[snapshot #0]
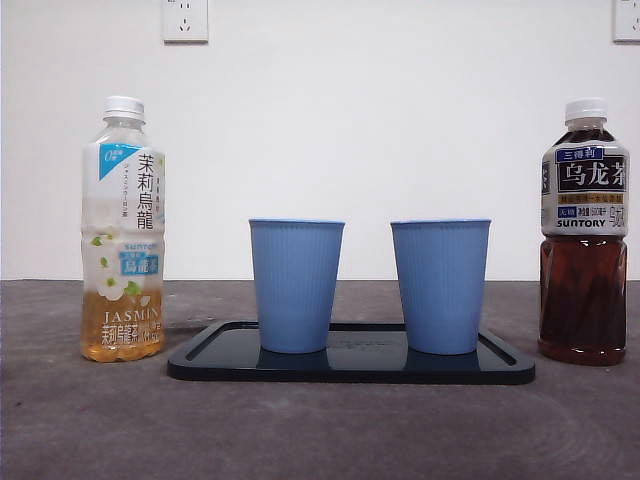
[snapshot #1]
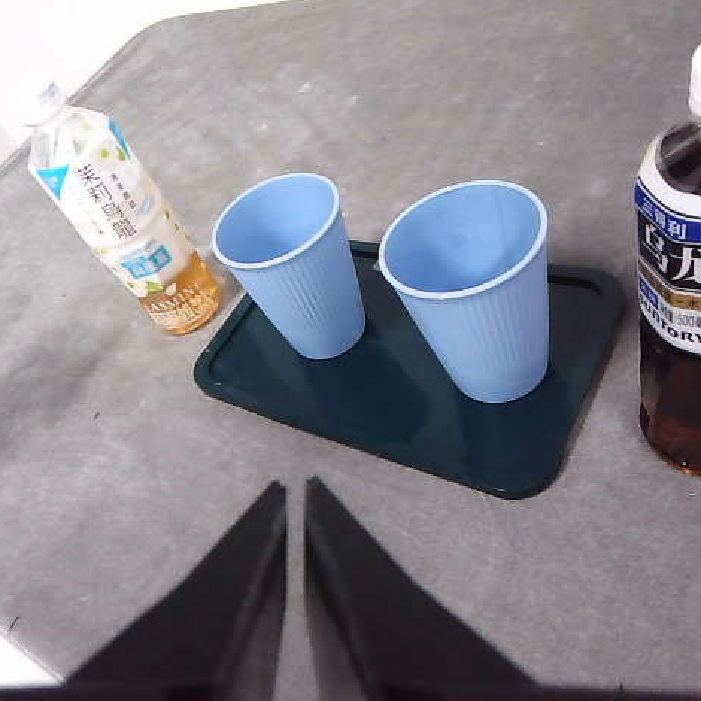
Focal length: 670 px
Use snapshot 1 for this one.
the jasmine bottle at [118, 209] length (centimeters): 20.1
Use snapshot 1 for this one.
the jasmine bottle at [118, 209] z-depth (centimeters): 45.5
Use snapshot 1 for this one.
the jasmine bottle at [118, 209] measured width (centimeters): 6.3
